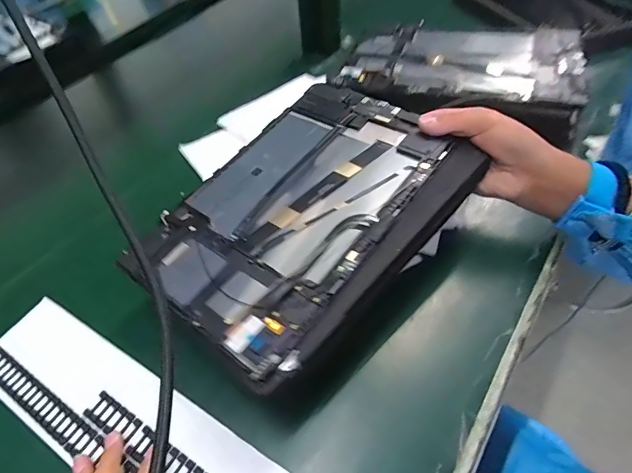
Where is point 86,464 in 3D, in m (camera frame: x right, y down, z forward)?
(-0.145, 0.144, 0.258)

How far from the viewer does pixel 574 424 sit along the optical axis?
0.738 metres

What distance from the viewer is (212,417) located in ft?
0.905

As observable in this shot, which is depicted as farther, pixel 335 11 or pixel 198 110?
pixel 198 110

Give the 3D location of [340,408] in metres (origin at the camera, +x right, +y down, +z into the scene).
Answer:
(0.016, 0.113, 0.271)

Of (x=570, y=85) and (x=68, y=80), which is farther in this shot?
(x=68, y=80)

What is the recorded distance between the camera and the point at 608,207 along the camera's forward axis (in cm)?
29.5

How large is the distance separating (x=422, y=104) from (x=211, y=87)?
555 mm

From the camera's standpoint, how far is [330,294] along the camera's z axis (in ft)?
0.829

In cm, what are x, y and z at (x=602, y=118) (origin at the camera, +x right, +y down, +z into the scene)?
(30.5, -12.6, 44.2)

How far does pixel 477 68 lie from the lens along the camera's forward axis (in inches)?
17.13

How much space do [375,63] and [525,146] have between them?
210 mm

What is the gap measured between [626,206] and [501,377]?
0.149 metres

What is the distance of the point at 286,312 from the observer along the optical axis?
249mm

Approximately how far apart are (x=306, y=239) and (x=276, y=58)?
54.3cm

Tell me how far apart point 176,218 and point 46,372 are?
151 mm

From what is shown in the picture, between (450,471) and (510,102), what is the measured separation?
0.324 metres

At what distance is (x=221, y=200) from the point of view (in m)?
0.315

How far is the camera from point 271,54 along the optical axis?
72.3 centimetres

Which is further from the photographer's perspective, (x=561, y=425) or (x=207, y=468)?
(x=561, y=425)

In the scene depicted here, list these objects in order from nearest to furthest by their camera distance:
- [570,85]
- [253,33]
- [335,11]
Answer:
1. [570,85]
2. [335,11]
3. [253,33]

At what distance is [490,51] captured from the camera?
1.482 ft

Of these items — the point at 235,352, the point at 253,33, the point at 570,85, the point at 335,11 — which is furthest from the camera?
the point at 253,33
